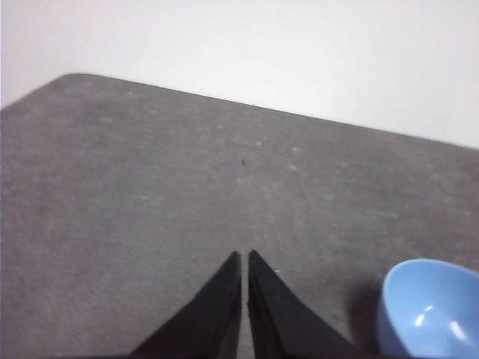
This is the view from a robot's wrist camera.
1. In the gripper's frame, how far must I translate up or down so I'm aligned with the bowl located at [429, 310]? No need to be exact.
down 13 centimeters
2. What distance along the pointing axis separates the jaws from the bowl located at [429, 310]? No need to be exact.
13 centimeters
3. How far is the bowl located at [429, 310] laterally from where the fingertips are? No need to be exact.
right 16 centimeters
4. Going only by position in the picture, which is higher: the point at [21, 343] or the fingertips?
the fingertips
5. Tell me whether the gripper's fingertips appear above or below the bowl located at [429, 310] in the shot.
above
